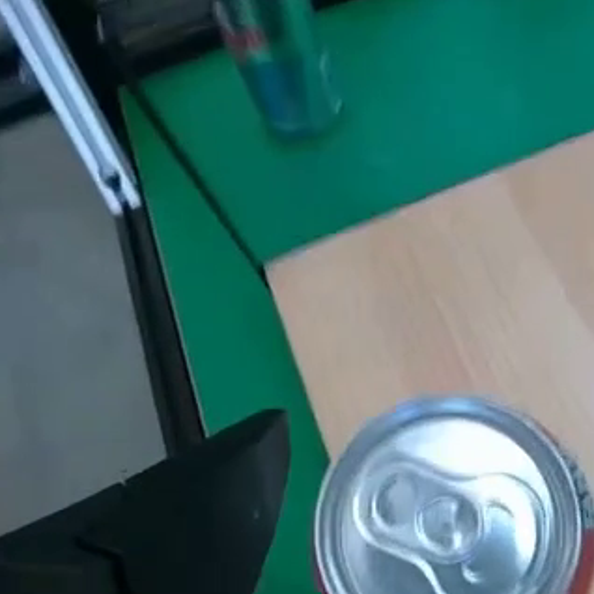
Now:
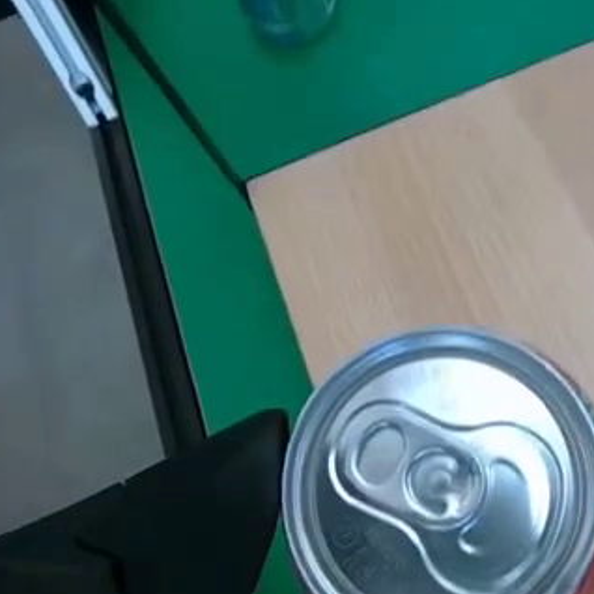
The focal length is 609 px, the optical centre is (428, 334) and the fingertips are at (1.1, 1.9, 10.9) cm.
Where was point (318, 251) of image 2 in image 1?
[331, 326]
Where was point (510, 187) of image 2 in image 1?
[504, 270]
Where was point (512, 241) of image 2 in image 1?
[506, 317]
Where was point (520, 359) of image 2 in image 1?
[509, 419]
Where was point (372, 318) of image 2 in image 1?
[381, 387]
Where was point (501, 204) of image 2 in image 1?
[496, 285]
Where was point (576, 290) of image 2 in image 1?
[562, 358]
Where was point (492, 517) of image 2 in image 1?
[490, 551]
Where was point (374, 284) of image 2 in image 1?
[382, 356]
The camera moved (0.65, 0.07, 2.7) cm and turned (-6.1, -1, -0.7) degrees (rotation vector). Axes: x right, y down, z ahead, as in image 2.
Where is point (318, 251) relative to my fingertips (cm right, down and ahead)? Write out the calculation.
Same point in image 1: (331, 326)
Lens distortion: small
With the camera's turn undone = (331, 326) rotated by (6.1, 1, 0.7) degrees = (342, 260)
Parallax in x = 342 − 318 = 24 px
Pixels from centre = 342 − 428 = -86 px
Depth = (focal length × move right − pixels from centre × move ahead) ÷ parallax = (609 × 0.65 − (-86) × 2.7) ÷ 24 = (395.85 − (-232.2)) ÷ 24 = 628.05 ÷ 24 = 26.2 cm
Right of the camera = (x − centre x) × depth ÷ focal length = (318 − 428) × 26.2 ÷ 609 = -4.7 cm
Down from the camera = (y − centre y) × depth ÷ focal length = (251 − 334) × 26.2 ÷ 609 = -3.6 cm
From the fingertips = (right, down, depth) − fingertips = (-4.7, -3.6, 26.2) − (1.1, 1.9, 10.9) = (-5.8, -5.5, 15.3) cm
Between the fingers? no
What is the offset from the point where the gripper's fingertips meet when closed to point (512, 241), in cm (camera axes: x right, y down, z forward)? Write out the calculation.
Same point in image 1: (506, 317)
Lens distortion: small, but there's too little parallax to triangulate reliably
Depth by eye ≈ 25.3 cm
Right of the camera = (x − centre x) × depth ÷ focal length = (512 − 428) × 25.3 ÷ 609 = 3.5 cm
Down from the camera = (y − centre y) × depth ÷ focal length = (241 − 334) × 25.3 ÷ 609 = -3.9 cm
From the fingertips = (right, down, depth) − fingertips = (3.5, -3.9, 25.3) − (1.1, 1.9, 10.9) = (2.4, -5.8, 14.4) cm
Between the fingers? no
